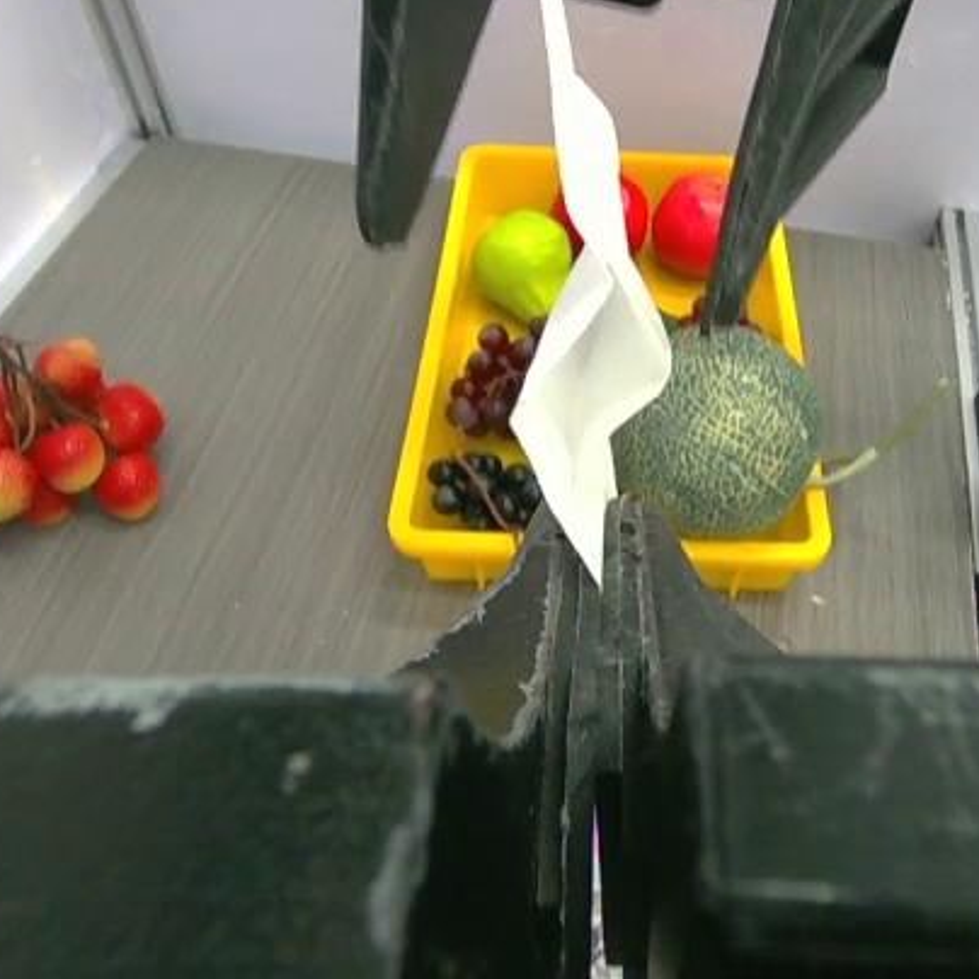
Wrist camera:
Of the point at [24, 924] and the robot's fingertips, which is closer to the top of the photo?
The robot's fingertips are nearer the top of the photo than the point at [24, 924].
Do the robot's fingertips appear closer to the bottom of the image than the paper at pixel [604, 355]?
Yes.
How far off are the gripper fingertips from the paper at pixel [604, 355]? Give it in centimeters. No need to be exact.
Something like 3cm.
